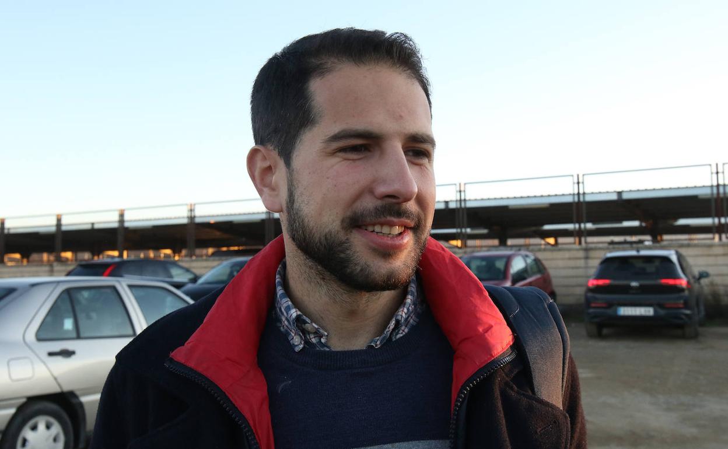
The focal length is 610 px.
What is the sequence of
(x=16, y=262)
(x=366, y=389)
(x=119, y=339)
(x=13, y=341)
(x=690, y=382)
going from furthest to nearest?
1. (x=16, y=262)
2. (x=690, y=382)
3. (x=119, y=339)
4. (x=13, y=341)
5. (x=366, y=389)

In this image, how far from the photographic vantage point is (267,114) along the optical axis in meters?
1.94

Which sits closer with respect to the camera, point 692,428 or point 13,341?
point 13,341

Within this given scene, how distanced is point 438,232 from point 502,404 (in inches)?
673

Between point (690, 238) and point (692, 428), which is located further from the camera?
point (690, 238)

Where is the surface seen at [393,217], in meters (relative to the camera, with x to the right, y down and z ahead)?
(0.08, -0.02, 1.62)

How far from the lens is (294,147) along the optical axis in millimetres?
1793

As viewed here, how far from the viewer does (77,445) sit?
4.56 meters

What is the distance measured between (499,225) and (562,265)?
1039cm

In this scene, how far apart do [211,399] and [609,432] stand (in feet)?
15.5

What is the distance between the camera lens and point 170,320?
5.81 ft

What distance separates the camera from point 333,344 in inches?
68.5

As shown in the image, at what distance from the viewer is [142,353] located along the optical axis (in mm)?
1640

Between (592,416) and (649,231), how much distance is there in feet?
72.0

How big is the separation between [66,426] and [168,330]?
133 inches

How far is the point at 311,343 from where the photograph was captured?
173cm

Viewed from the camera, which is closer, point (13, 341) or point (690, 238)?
point (13, 341)

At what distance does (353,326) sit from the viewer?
68.6 inches

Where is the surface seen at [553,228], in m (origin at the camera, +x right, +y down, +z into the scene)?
(7.62, 0.15, 24.53)

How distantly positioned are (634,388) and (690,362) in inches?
82.5

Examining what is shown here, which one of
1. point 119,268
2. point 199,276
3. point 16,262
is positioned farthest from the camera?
point 16,262

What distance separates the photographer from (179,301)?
600 centimetres

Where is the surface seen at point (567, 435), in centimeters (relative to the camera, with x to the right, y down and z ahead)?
(53, 55, 158)
